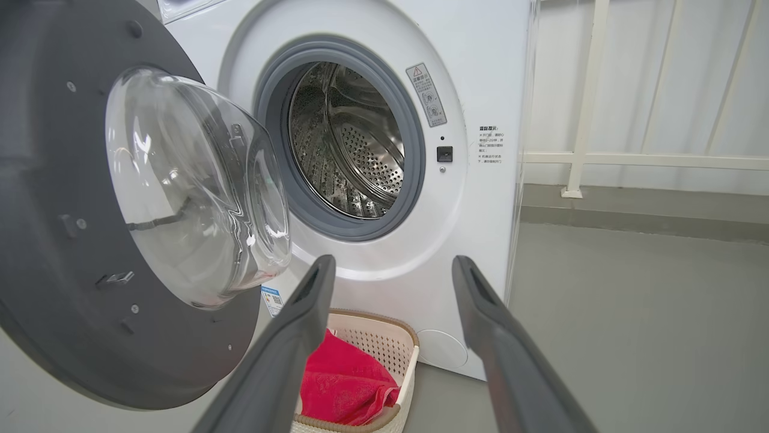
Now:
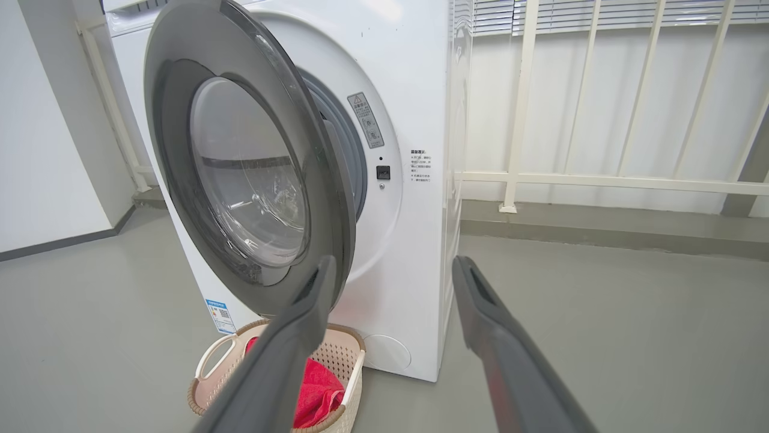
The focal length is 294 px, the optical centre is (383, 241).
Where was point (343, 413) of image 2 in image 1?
[399, 412]
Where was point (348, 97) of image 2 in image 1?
[407, 70]
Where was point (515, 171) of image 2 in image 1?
[581, 150]
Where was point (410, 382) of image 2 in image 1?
[465, 380]
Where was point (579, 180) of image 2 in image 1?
[658, 160]
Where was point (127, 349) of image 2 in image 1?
hidden
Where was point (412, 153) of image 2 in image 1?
[481, 130]
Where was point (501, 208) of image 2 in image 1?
[564, 193]
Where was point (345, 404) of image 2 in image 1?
[400, 402]
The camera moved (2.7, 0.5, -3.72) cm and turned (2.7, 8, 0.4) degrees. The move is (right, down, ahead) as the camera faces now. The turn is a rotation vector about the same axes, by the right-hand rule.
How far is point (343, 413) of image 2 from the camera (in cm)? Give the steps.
In image 1: (399, 412)
Lens distortion: small
Corrected for the turn = (399, 412) rotated by (-2.7, -8, -0.4) degrees = (359, 431)
Disparity in y = 431 - 413 = 18 px
Pixels from centre = 431 - 241 = 190 px
Depth = (focal length * move down - pixels from centre * move ahead) / disparity = (294 * 0.5 - 190 * (-3.72)) / 18 = (147 - (-706.8)) / 18 = 853.8 / 18 = 47.4 cm
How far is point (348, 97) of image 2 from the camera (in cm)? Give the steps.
In image 1: (407, 70)
Lens distortion: small
Corrected for the turn = (407, 70) rotated by (-2.7, -8, -0.4) degrees = (365, 88)
Disparity in x = 365 - 348 = 17 px
Pixels from centre = 365 - 383 = -18 px
Depth = (focal length * move right - pixels from centre * move ahead) / disparity = (294 * 2.7 - (-18) * (-3.72)) / 17 = (793.8 - 66.96) / 17 = 726.84 / 17 = 42.8 cm
